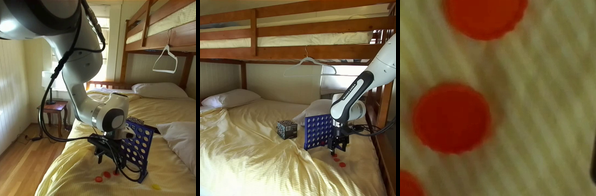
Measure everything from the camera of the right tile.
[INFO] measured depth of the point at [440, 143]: 19.8 centimetres
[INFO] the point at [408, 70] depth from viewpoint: 18.5 centimetres
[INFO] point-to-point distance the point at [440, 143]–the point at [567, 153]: 5.2 centimetres
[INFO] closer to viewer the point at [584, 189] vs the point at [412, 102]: the point at [412, 102]
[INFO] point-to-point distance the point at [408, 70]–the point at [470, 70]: 2.4 centimetres
